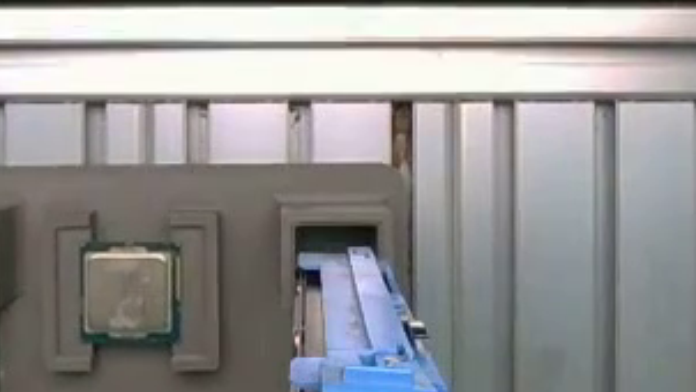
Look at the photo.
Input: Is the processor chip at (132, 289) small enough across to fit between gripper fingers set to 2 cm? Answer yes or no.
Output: no
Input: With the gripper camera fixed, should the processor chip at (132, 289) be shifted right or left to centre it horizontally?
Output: right
